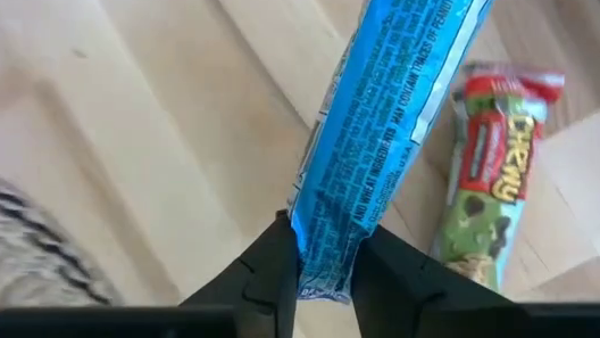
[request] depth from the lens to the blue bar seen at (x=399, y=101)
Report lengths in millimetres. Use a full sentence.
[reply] Along the camera's viewing axis, the blue bar seen at (x=399, y=101) is 82 mm out.
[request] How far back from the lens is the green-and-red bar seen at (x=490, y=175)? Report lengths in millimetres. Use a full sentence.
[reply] The green-and-red bar seen at (x=490, y=175) has a depth from the camera of 137 mm.
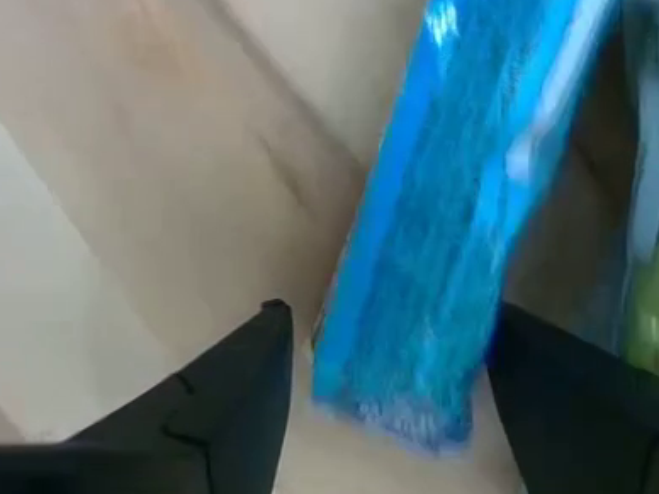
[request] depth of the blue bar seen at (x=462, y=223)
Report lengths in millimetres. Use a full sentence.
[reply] Along the camera's viewing axis, the blue bar seen at (x=462, y=223) is 84 mm out.
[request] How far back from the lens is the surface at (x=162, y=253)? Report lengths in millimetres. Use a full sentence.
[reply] The surface at (x=162, y=253) has a depth from the camera of 116 mm.
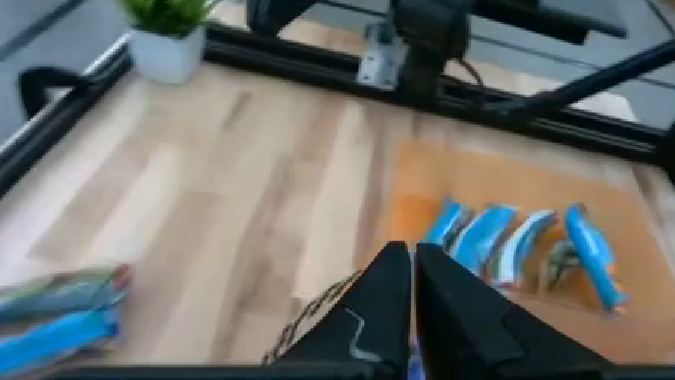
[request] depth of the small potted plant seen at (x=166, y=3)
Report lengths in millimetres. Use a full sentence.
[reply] Along the camera's viewing axis, the small potted plant seen at (x=166, y=3) is 526 mm out.
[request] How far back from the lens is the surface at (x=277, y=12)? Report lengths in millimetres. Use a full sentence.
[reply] The surface at (x=277, y=12) has a depth from the camera of 219 mm.
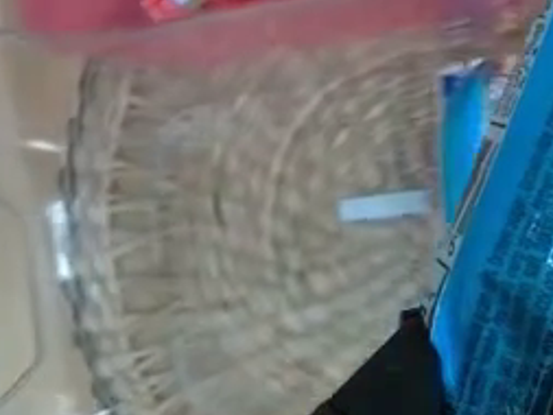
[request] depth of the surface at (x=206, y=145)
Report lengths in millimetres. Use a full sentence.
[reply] Along the camera's viewing axis, the surface at (x=206, y=145) is 336 mm out.
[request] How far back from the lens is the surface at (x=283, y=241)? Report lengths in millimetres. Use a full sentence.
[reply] The surface at (x=283, y=241) has a depth from the camera of 320 mm.
